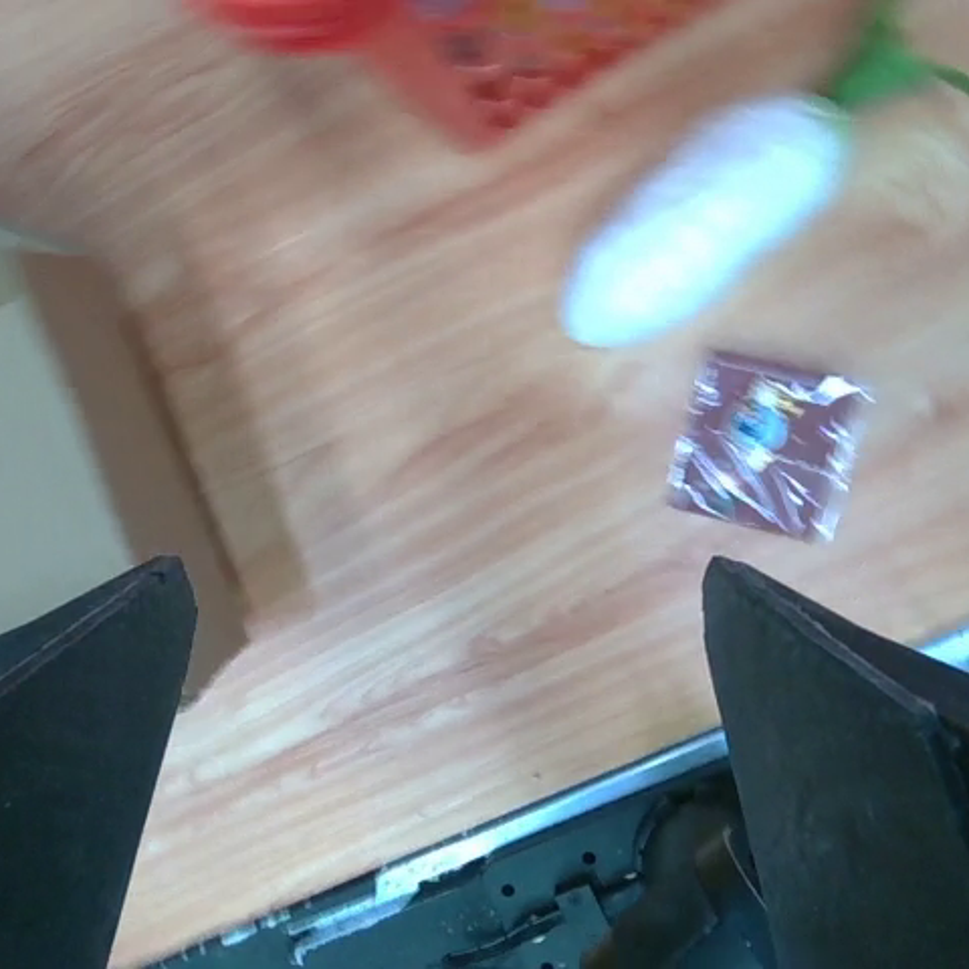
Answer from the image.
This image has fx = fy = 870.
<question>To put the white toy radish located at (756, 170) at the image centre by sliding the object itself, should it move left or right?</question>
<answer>left</answer>
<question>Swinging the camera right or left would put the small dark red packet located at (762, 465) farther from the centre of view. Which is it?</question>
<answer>left</answer>
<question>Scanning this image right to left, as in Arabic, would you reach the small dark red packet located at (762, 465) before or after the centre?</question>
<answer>before</answer>
